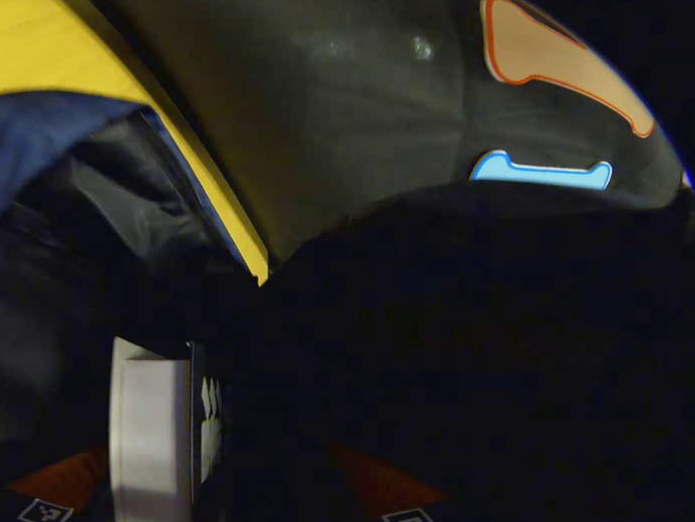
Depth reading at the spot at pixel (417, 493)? ~9.0 centimeters
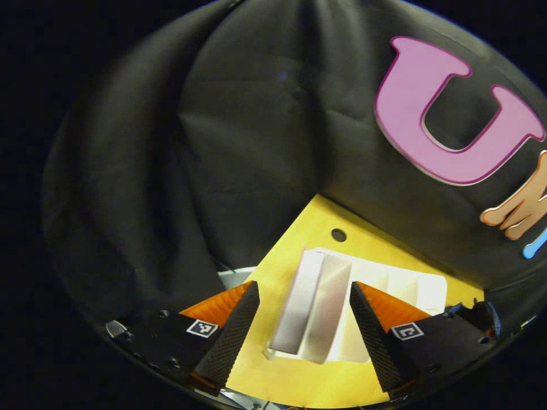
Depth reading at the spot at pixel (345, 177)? ~45.9 centimeters
